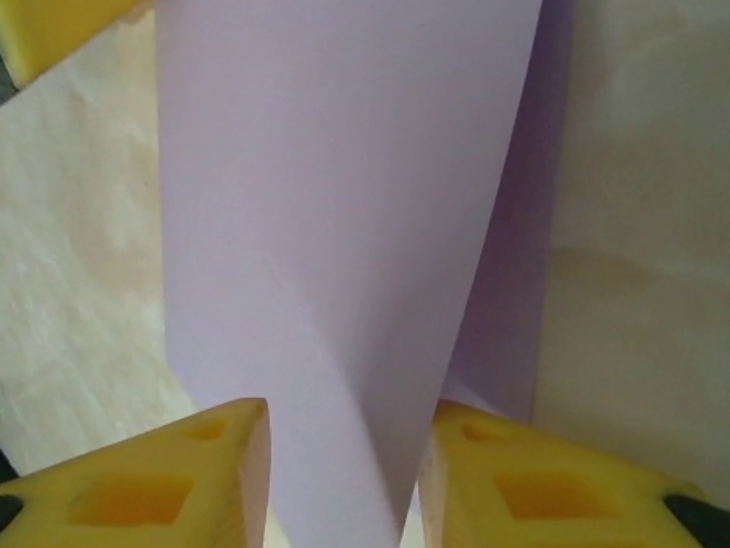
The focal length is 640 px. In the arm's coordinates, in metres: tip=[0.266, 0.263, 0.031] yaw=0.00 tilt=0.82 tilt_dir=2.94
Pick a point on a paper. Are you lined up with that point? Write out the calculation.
Paper: pixel (341, 120)
Where the gripper would land if lowered straight down: (429, 377)
Error right in the image: about -0.021 m
Error up in the image: about 0.040 m
Image right, in the arm's axes = (cos(yaw), sin(yaw)) = (cos(0.00), sin(0.00)) = (1.000, 0.000)
Image up, in the arm's axes = (-sin(yaw), cos(yaw)) = (0.000, 1.000)
Move = error right * image right + error up * image up = -0.021 * (1.000, 0.000) + 0.040 * (0.000, 1.000) = (-0.021, 0.040) m
Goal = tip + move = (0.266, 0.263) + (-0.021, 0.040) = (0.245, 0.303) m
Length of the move = sqrt((-0.021)^2 + 0.040^2) = 0.045 m
Lined up (within 0.02 m)? 0.045 >= 0.02, so no
